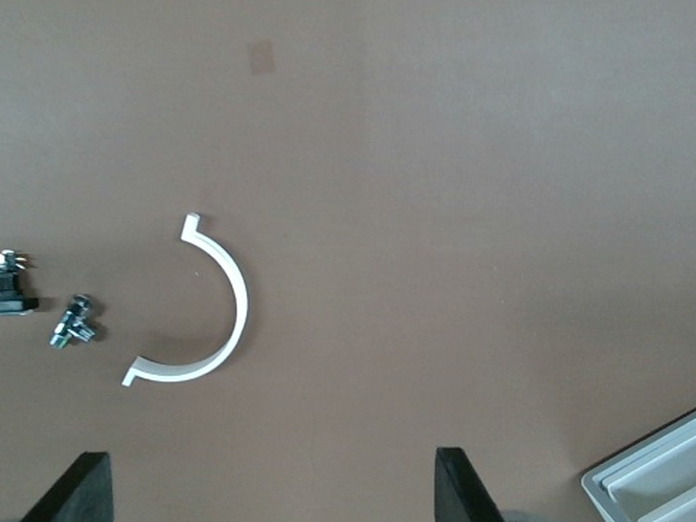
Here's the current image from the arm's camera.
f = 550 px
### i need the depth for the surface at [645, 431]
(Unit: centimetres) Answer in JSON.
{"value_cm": 62.4}

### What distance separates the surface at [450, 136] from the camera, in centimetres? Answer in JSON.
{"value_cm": 54.8}

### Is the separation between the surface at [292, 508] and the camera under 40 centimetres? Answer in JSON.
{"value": false}

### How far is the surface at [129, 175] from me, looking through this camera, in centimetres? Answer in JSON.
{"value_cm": 53.6}

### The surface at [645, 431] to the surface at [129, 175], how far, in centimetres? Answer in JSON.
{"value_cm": 61.6}

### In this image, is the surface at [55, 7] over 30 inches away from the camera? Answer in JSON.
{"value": false}

